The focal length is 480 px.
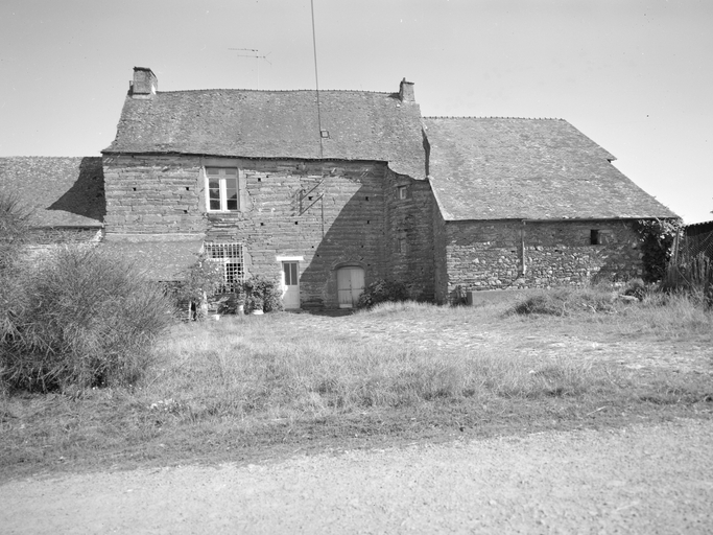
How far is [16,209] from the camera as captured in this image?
7.37 meters

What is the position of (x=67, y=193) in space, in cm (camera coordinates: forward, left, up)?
(1944, 1187, 302)

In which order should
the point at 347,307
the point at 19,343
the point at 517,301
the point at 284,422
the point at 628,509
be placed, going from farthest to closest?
1. the point at 347,307
2. the point at 517,301
3. the point at 19,343
4. the point at 284,422
5. the point at 628,509

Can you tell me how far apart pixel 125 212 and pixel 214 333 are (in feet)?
28.9

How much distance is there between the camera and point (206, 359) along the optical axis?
8521mm

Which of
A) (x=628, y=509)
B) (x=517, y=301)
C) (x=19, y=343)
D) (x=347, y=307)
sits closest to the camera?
(x=628, y=509)

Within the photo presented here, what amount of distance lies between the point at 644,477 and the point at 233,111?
69.9 feet

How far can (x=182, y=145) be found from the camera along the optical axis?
63.3 feet

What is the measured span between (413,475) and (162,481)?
6.99ft

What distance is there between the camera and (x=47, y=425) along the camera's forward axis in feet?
18.4

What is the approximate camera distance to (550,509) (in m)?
3.31

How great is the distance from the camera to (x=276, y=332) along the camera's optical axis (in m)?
13.3

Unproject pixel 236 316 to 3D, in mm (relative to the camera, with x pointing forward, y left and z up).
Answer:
(18438, 4665, -1885)

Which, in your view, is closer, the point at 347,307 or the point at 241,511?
the point at 241,511

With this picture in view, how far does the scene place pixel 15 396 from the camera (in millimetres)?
6551

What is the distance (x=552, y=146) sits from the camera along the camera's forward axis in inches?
857

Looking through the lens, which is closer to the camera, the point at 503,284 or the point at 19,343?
the point at 19,343

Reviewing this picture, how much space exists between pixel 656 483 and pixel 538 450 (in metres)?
0.94

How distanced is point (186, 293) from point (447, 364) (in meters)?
11.9

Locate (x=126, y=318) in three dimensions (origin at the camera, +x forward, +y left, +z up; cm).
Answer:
(711, 344, -76)

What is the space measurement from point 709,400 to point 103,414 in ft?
23.6

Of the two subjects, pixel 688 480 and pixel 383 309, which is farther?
pixel 383 309

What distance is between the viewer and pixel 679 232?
1761 centimetres
